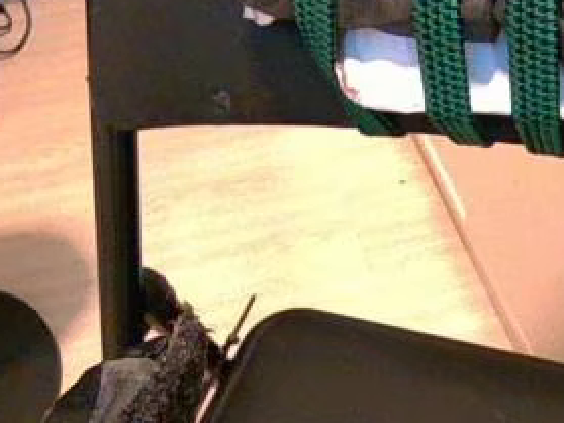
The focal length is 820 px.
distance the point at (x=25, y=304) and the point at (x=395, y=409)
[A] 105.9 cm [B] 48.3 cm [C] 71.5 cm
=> [C]
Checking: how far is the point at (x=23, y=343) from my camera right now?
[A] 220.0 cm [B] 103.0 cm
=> [B]
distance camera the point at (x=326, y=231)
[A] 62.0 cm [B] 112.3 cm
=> [B]
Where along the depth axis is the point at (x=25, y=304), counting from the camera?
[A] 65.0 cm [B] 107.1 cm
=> [B]
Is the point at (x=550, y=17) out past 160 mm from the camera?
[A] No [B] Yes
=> [B]
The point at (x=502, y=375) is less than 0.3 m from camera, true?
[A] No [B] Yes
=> [A]
